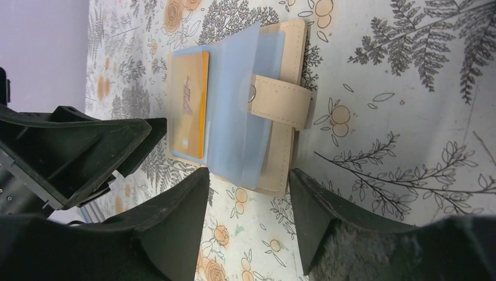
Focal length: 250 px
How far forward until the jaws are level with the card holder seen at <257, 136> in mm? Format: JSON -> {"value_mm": 21}
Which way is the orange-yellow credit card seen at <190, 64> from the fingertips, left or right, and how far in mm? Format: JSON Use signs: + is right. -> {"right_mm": -49}
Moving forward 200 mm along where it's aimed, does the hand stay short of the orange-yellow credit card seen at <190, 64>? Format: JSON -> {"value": false}
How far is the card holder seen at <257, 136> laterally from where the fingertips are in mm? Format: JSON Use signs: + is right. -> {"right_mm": 5}
